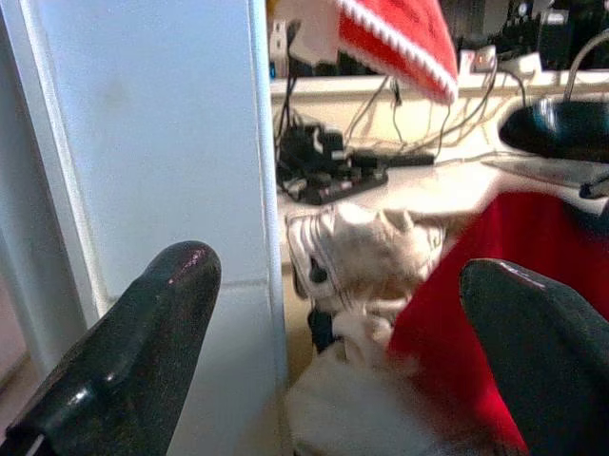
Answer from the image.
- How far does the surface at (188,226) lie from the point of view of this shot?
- 27 centimetres
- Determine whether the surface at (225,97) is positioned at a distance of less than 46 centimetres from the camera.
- yes
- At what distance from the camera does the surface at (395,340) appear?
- 27 centimetres
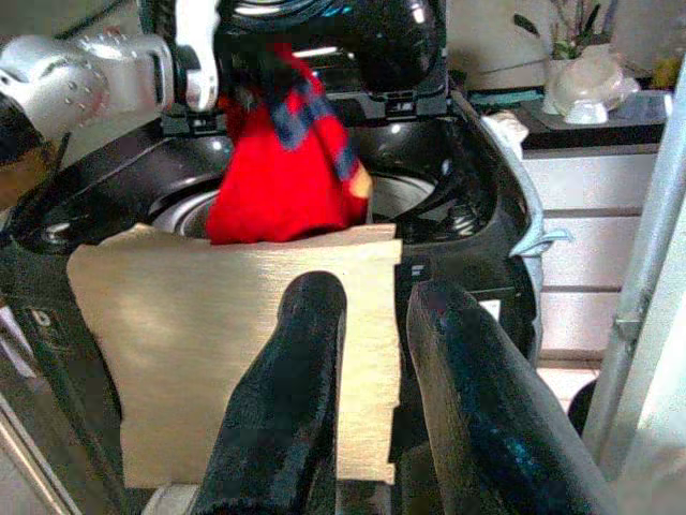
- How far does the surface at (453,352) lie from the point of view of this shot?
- 7 centimetres
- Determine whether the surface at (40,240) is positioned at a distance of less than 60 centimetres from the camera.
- yes
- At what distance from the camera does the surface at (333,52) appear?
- 63 centimetres
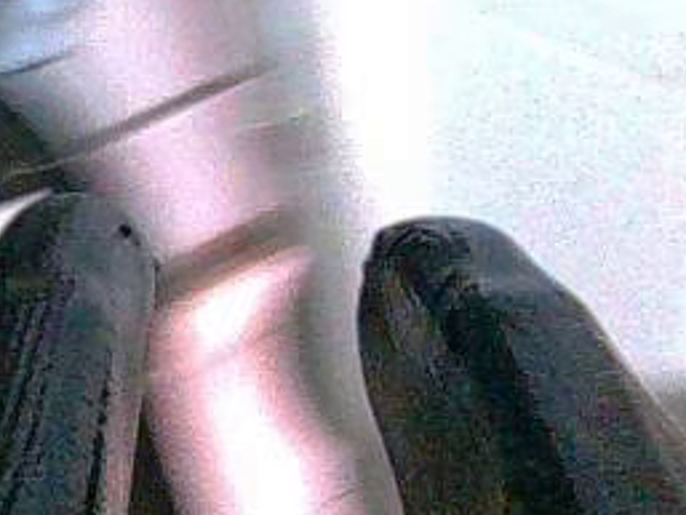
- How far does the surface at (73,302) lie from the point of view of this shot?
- 8 centimetres
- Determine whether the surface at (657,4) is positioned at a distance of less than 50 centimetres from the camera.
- yes
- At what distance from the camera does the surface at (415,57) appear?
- 30 centimetres
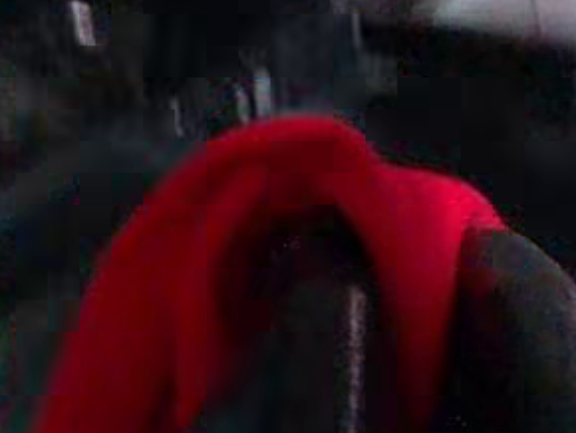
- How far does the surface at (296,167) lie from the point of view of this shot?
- 9 centimetres
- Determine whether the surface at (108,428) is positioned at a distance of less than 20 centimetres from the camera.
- yes
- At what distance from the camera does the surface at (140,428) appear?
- 9 centimetres
